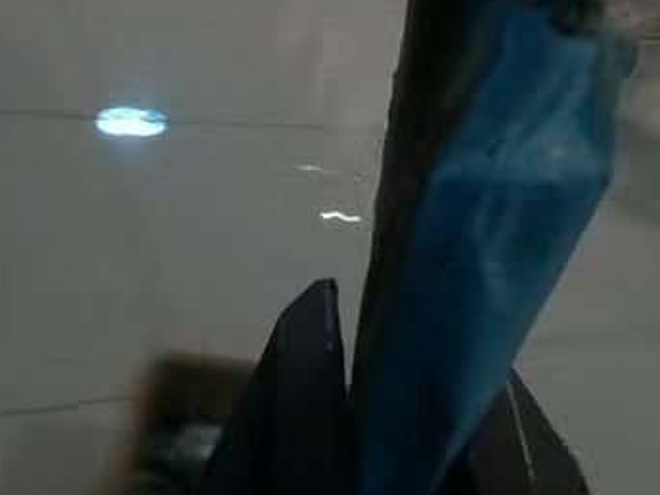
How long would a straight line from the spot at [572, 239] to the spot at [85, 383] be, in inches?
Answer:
A string stretched from the spot at [572, 239] to the spot at [85, 383] would measure 32.7 in.
